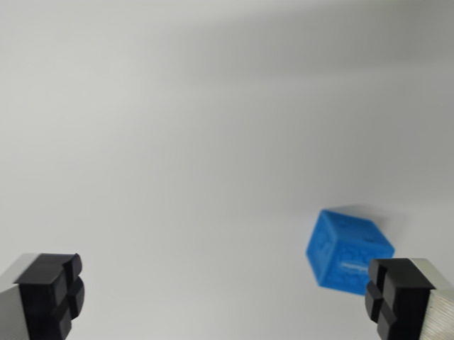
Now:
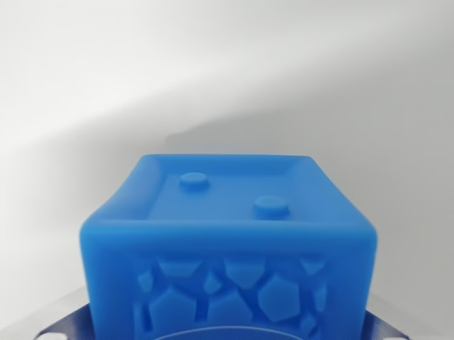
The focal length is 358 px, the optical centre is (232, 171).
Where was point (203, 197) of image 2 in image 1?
[358, 242]
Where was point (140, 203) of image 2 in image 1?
[345, 241]
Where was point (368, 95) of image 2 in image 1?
[400, 209]
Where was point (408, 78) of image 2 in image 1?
[415, 206]
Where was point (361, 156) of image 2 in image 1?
[391, 228]
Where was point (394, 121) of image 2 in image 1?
[406, 219]
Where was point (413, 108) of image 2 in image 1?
[414, 216]
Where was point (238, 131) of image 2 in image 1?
[352, 211]
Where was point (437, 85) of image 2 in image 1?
[424, 211]
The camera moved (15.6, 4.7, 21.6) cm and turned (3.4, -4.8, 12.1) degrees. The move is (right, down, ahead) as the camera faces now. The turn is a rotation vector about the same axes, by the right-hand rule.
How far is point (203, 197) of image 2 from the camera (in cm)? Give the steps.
Match in image 1: (358, 242)
Lens distortion: small
Without the rotation = (358, 242) rotated by (-3.4, 4.8, -12.1) degrees = (410, 234)
Shift in x = 410 - 203 = 207 px
Pixels from centre = 410 - 232 = 178 px
Depth = (focal length × move right - pixels from centre × move ahead) / shift = (358 × 15.6 - 178 × 21.6) / 207 = (5584.8 - 3844.8) / 207 = 1740 / 207 = 8.4 cm
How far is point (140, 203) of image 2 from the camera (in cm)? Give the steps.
Match in image 1: (345, 241)
Lens distortion: small
Without the rotation = (345, 241) rotated by (-3.4, 4.8, -12.1) degrees = (396, 236)
Shift in x = 396 - 140 = 256 px
Pixels from centre = 396 - 232 = 164 px
Depth = (focal length × move right - pixels from centre × move ahead) / shift = (358 × 15.6 - 164 × 21.6) / 256 = (5584.8 - 3542.4) / 256 = 2042.4 / 256 = 8.0 cm
